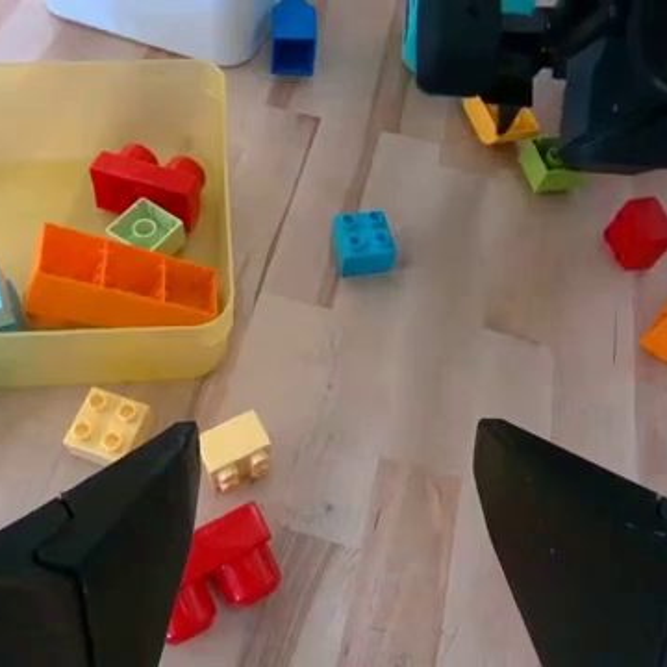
Prompt: Tell me how wide the blue block at (364, 241) is.
Response: Around 3.5 cm across.

Prompt: The small yellow block at (236, 443) or the blue block at (364, 241), which one's closer?
Response: That would be the small yellow block.

Prompt: How far from the blue block at (364, 241) is the small yellow block at (236, 443)?
Response: 14.7 cm or so.

Prompt: Range to the red block at (640, 232)?
Response: Estimated at 35.9 cm.

